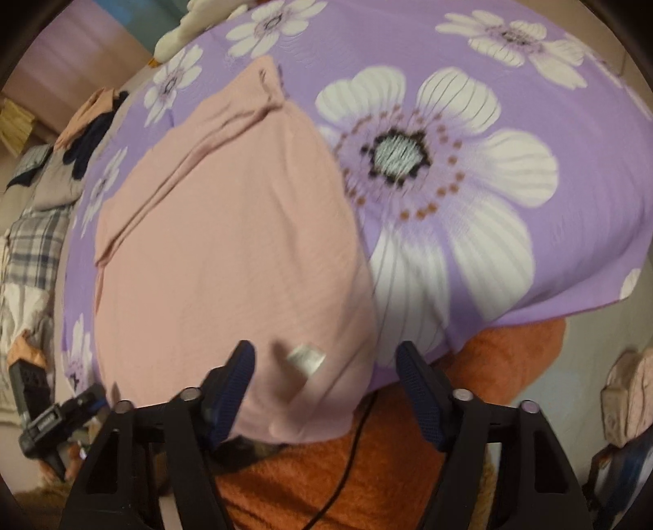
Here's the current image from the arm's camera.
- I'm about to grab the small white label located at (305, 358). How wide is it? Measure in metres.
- 0.017 metres.
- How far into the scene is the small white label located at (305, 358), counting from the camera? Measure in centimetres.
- 13.3 centimetres.
